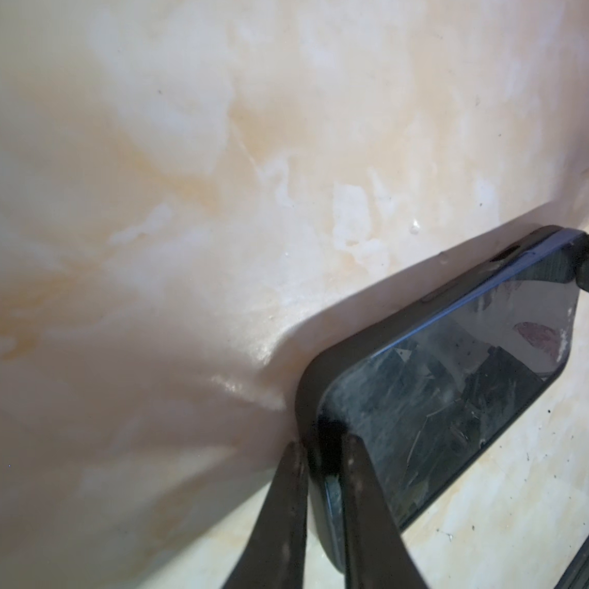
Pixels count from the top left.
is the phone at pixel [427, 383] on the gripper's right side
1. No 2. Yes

2

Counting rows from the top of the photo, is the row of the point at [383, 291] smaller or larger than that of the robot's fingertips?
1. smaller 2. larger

1

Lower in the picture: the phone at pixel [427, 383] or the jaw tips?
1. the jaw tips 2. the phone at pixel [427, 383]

1

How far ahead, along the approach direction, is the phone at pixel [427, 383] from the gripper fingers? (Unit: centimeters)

2.3 centimeters

